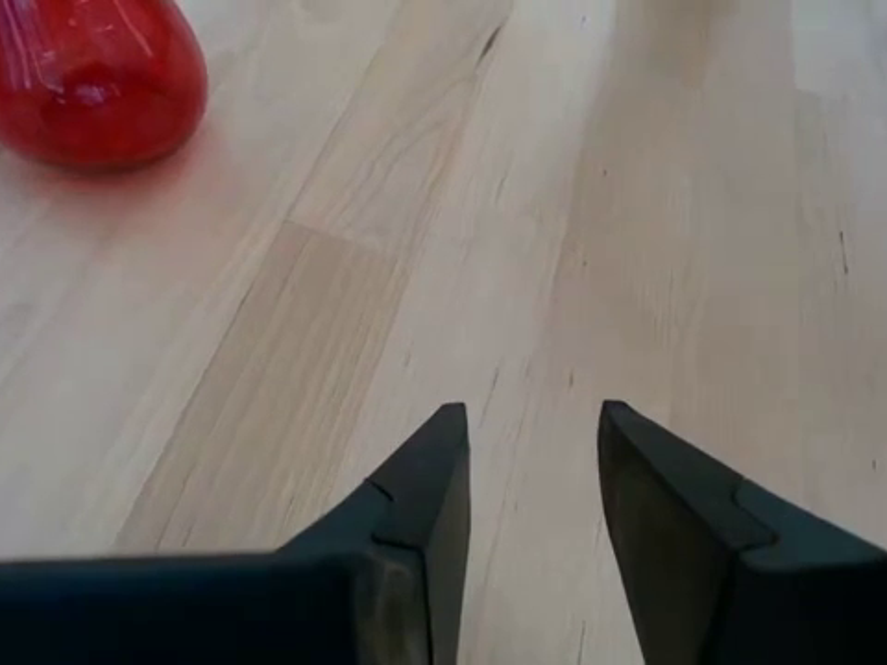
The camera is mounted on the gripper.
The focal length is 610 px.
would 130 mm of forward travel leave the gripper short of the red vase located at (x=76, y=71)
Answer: no
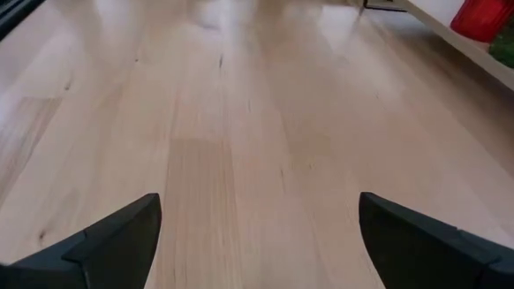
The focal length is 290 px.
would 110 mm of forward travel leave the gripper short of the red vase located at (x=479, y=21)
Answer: yes
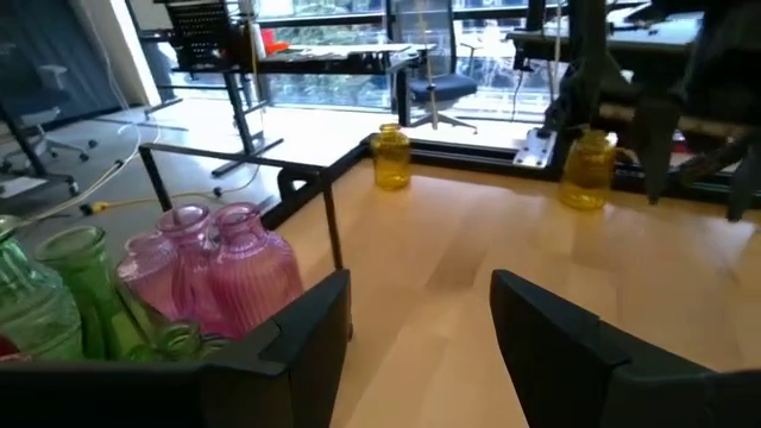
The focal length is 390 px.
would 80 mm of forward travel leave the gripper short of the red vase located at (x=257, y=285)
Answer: yes
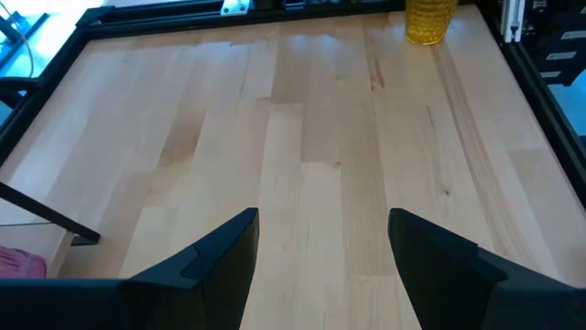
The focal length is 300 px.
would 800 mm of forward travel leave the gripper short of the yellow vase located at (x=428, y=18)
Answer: no
